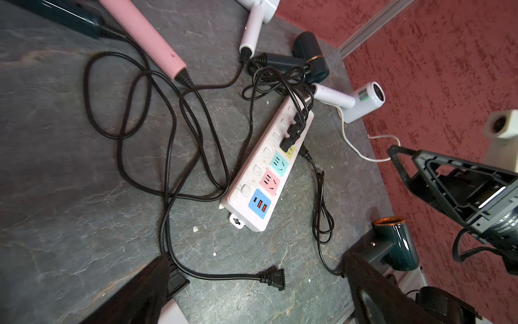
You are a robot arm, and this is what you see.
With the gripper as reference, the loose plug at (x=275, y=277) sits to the right.
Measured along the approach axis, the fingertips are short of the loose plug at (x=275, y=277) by 4.6 inches.
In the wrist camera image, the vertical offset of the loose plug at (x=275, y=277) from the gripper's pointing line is 7.7 inches down.
